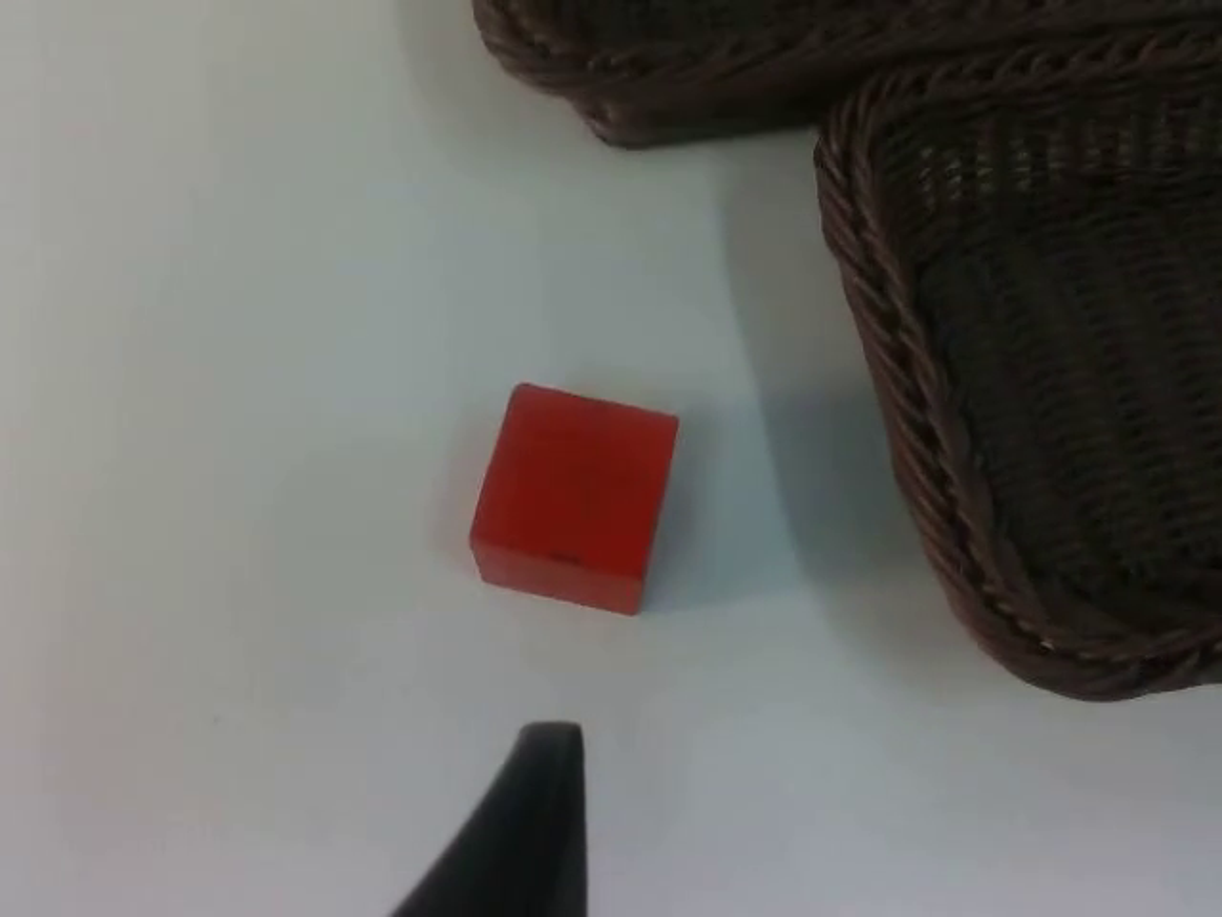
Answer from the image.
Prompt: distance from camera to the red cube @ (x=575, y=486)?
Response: 31.7 centimetres

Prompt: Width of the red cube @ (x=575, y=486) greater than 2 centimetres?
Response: yep

